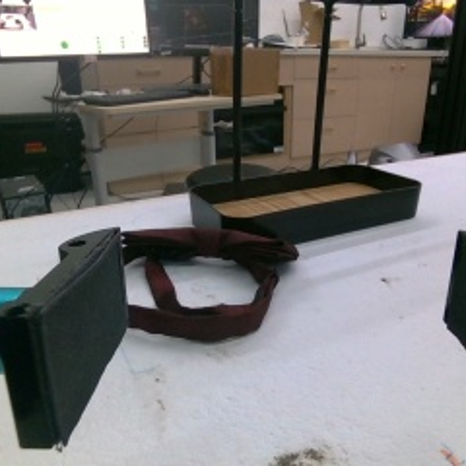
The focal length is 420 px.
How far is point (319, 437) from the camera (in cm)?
16.3
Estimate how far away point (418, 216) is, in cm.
39.3
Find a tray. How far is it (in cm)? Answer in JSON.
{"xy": [366, 206], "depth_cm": 35.5}
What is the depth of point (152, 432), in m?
0.167
